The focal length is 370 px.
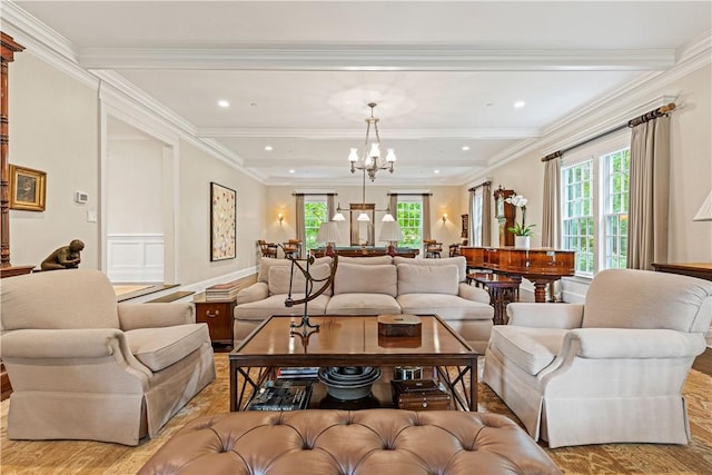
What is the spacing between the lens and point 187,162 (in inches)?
246

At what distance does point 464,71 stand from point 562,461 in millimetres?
3409

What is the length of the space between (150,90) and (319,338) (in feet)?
13.4

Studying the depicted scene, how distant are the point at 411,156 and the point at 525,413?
22.4 ft

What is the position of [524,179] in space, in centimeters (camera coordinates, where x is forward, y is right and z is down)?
(717, 329, -113)

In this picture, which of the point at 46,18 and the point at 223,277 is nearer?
the point at 46,18

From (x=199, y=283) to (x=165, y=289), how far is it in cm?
114

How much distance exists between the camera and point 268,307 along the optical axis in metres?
3.51

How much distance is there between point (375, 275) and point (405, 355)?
2.07m

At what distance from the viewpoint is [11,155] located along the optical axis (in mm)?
3025

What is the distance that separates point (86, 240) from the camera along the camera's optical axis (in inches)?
152

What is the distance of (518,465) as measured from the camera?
1.11m

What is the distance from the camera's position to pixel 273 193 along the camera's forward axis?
11.8 m

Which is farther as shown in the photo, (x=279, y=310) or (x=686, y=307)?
(x=279, y=310)

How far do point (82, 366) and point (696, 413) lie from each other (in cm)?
371

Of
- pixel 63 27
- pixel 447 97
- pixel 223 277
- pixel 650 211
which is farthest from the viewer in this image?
pixel 223 277

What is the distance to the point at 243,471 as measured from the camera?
1.10m

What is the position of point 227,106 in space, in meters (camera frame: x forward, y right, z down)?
(5.11, -1.79, -1.83)

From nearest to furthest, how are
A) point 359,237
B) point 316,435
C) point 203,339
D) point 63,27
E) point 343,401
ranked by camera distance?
1. point 316,435
2. point 343,401
3. point 203,339
4. point 63,27
5. point 359,237

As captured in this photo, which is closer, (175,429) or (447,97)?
(175,429)

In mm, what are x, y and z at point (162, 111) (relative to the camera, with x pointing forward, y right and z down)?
(5203, -2734, -1781)

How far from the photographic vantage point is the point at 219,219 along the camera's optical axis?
25.0 feet

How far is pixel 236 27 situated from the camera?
10.4 ft
